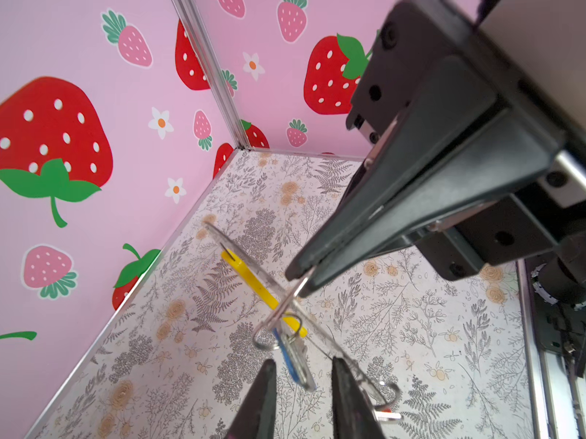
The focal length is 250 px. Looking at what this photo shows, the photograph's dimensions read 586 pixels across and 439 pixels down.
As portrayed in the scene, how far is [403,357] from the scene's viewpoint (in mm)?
365

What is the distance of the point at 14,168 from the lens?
1.301ft

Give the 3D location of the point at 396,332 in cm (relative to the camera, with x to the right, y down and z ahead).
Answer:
(17.1, 17.5, 38.8)

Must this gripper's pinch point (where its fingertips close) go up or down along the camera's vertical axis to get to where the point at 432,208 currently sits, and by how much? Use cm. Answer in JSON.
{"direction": "up", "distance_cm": 5.8}

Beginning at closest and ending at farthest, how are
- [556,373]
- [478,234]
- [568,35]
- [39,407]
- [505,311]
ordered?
[568,35] < [478,234] < [556,373] < [505,311] < [39,407]

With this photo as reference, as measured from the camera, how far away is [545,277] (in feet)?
1.155

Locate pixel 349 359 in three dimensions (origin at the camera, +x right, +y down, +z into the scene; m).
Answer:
(0.087, 0.200, 0.363)

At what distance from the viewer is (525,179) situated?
6.8 cm

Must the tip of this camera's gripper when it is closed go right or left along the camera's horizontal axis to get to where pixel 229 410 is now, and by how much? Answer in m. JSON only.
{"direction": "left", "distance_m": 0.102}

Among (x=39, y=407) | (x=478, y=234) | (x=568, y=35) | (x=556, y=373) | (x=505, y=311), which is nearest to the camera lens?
(x=568, y=35)

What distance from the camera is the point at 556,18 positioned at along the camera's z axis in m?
0.070

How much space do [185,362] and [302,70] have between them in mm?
632

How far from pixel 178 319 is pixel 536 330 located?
60.8cm

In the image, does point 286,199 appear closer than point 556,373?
No

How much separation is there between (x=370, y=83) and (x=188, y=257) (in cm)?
56.1

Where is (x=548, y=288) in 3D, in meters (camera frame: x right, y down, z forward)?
(0.391, 0.098, 0.350)

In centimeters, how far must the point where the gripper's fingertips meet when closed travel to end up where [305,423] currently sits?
33.8

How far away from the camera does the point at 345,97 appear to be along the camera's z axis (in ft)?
1.995

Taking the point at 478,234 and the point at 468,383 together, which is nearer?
the point at 478,234

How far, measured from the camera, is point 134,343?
1.578 ft

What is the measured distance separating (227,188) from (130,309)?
0.346 m

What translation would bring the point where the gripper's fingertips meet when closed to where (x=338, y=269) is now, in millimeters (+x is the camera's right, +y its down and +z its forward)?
(9, -41, -22)

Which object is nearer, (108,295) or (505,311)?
(505,311)

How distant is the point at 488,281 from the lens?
40.2 cm

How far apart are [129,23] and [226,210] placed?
39.0 centimetres

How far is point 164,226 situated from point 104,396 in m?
0.341

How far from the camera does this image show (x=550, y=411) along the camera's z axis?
11.53 inches
